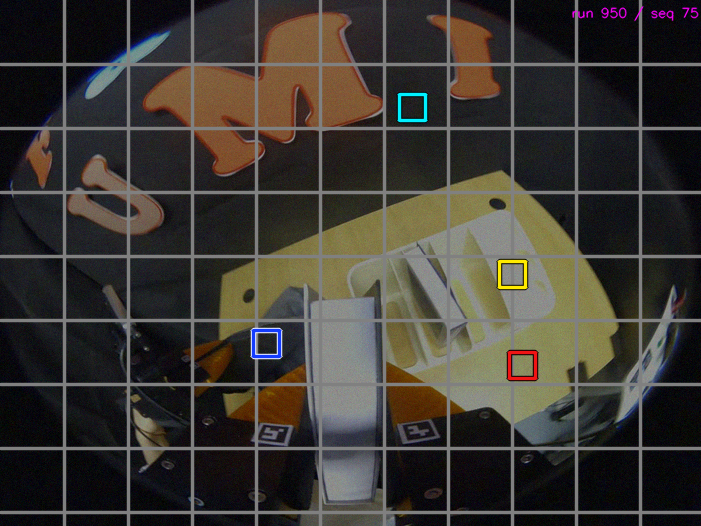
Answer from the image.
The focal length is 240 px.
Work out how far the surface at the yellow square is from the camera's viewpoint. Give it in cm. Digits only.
36.5
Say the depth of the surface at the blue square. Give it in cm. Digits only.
35.5
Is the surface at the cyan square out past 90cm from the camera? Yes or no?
No.
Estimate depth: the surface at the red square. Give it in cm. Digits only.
38.2
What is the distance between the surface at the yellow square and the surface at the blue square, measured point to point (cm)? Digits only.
46.4
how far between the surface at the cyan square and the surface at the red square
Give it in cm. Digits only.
67.8
